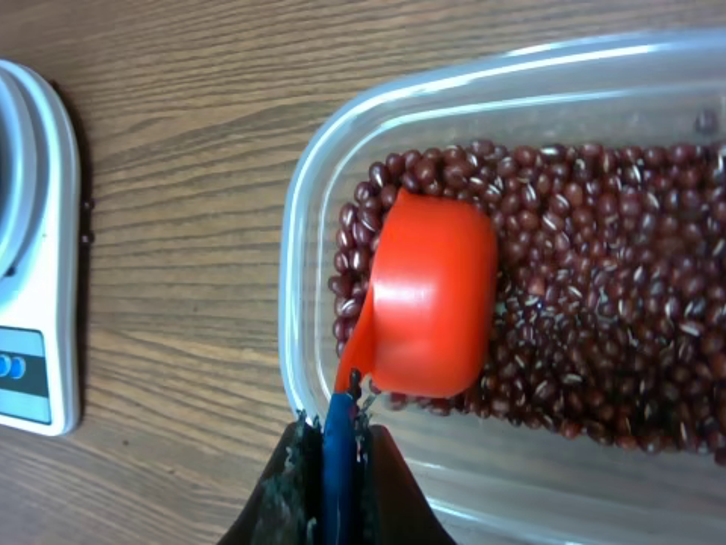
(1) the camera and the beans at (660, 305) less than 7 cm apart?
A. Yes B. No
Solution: B
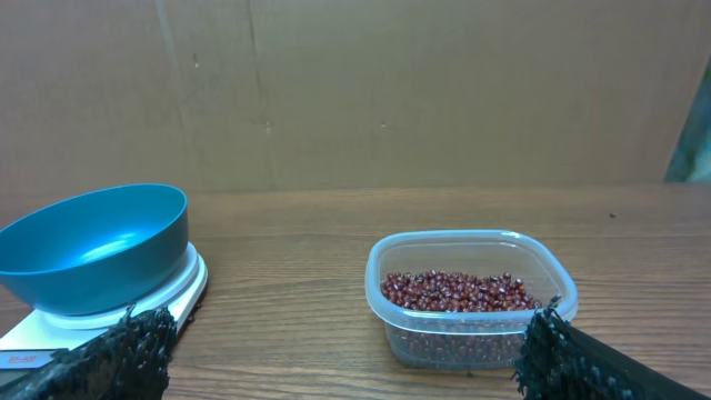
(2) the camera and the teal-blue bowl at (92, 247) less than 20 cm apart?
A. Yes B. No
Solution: B
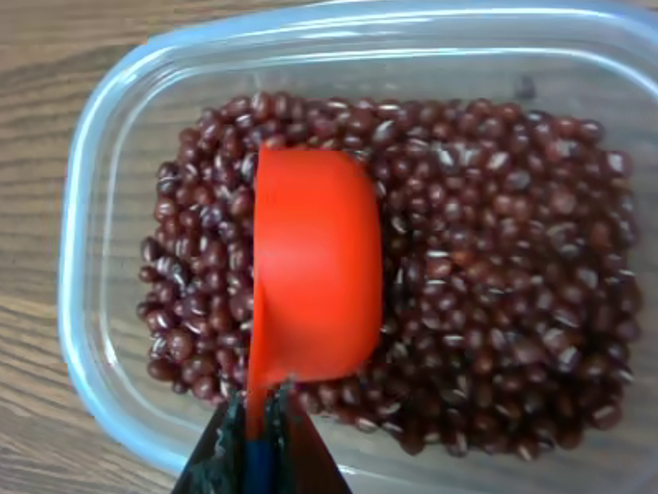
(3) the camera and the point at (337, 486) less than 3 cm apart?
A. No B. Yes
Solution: A
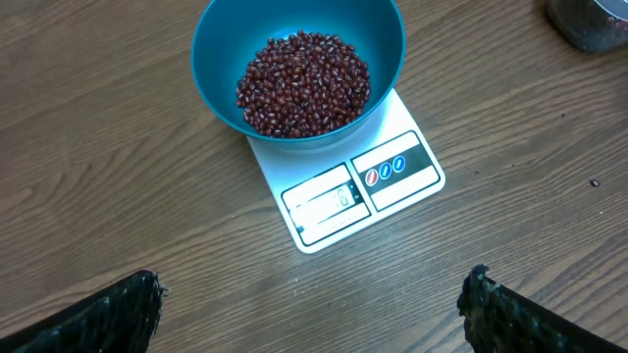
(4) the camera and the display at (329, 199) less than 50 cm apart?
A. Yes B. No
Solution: A
